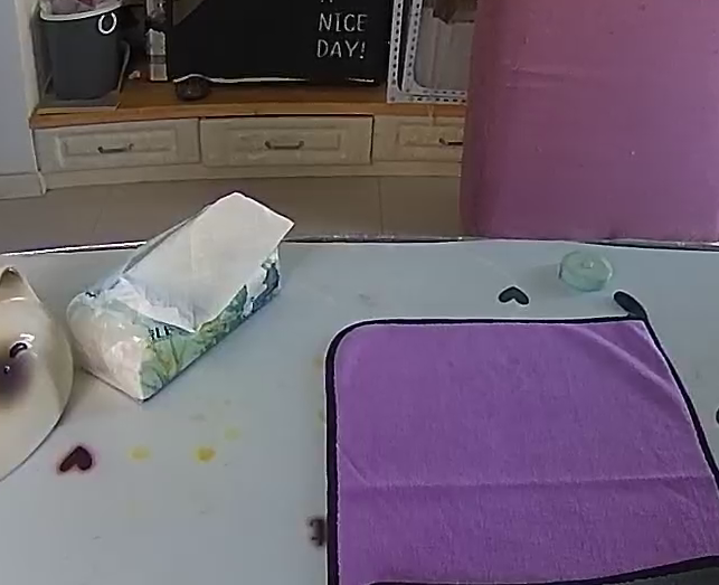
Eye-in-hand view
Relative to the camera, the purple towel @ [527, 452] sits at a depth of 0.60 meters.
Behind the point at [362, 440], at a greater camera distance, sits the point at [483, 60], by 1.35 meters.
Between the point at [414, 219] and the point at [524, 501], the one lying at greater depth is the point at [414, 219].
